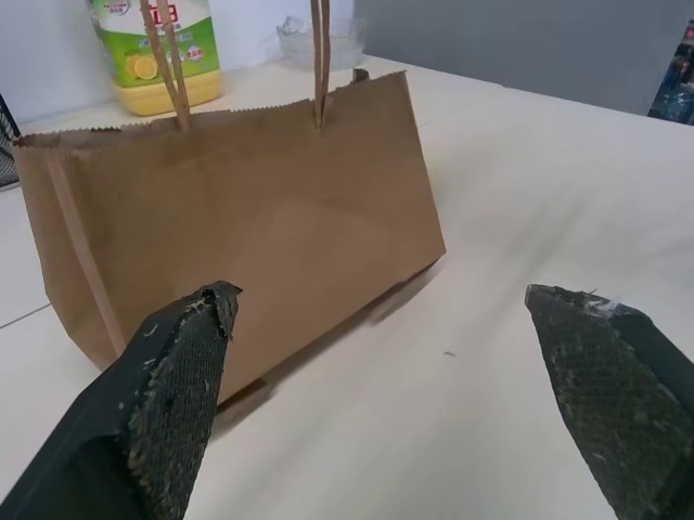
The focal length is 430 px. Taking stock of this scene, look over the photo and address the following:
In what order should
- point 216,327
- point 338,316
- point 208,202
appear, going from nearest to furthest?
1. point 216,327
2. point 208,202
3. point 338,316

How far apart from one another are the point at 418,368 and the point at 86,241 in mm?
173

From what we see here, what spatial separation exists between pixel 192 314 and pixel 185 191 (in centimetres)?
10.5

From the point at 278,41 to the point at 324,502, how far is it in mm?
799

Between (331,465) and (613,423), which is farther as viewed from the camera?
(331,465)

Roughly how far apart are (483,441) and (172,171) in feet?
0.60

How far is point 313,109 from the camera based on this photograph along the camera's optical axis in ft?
0.68

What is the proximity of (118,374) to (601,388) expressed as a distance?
0.261 ft

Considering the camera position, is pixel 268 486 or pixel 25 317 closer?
pixel 268 486

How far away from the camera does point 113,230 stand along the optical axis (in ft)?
0.51

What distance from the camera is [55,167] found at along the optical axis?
0.473 feet

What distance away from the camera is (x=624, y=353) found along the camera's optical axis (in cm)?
6.7

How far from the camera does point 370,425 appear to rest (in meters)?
0.21

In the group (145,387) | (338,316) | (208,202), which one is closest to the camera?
(145,387)

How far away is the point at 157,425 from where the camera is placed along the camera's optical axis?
0.205 feet

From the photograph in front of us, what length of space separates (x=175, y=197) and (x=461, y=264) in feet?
0.69

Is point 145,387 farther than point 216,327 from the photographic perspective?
No

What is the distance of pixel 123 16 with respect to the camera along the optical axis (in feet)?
1.62

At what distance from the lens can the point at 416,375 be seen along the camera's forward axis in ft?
0.77

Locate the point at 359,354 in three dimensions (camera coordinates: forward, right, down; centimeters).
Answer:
(24.7, 0.8, 5.3)

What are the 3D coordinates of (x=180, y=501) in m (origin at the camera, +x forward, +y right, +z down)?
(0.070, -0.027, 0.039)

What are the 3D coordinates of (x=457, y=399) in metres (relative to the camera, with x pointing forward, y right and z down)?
(0.223, 0.058, 0.071)

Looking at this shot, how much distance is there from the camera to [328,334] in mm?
260
